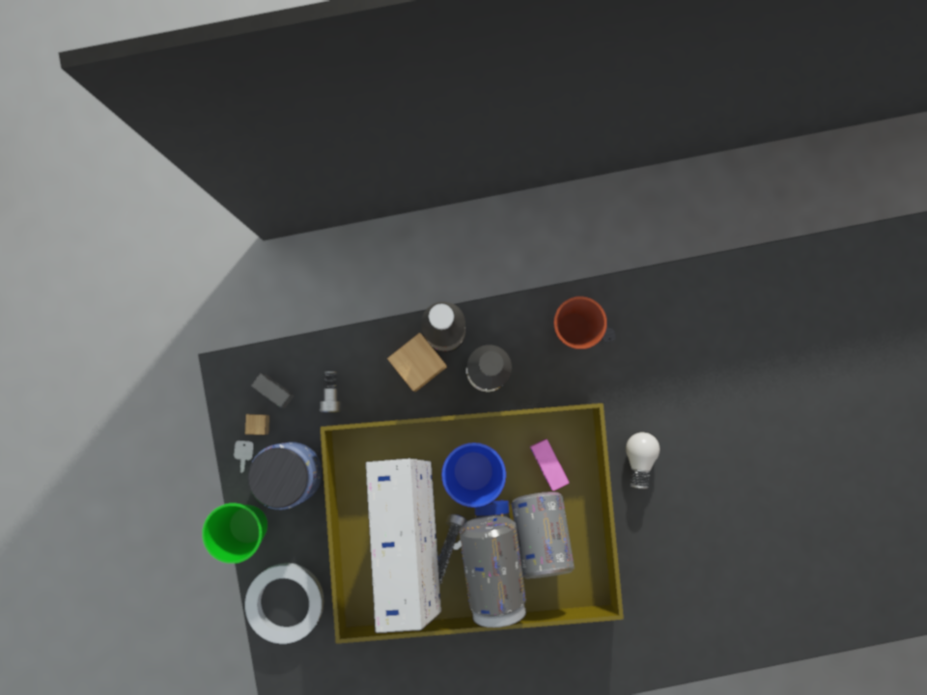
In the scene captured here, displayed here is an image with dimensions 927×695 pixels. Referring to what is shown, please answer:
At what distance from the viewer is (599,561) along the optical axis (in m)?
1.33

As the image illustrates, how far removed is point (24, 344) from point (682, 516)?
157.0 centimetres

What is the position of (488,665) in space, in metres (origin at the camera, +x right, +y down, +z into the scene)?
(0.036, 0.465, 1.318)

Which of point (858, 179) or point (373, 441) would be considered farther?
point (858, 179)

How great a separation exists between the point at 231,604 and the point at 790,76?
1.61 metres

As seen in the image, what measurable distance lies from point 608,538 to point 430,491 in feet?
0.87

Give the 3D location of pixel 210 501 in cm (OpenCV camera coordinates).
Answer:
(-58.3, 35.4, 207.1)

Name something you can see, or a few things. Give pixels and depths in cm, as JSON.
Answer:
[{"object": "cube", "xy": [257, 424], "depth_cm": 131.7}]

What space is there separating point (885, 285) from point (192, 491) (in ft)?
4.95

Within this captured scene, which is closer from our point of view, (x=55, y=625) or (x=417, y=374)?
(x=417, y=374)

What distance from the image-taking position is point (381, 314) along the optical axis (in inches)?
82.76

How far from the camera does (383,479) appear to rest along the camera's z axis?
3.718 feet

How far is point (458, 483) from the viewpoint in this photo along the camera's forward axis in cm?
132.7

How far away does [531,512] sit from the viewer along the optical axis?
1257mm

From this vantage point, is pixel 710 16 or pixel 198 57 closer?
pixel 198 57

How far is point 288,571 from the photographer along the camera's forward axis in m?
1.30

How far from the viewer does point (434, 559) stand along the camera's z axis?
123.7 centimetres

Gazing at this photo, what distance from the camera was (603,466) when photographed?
1.28 m
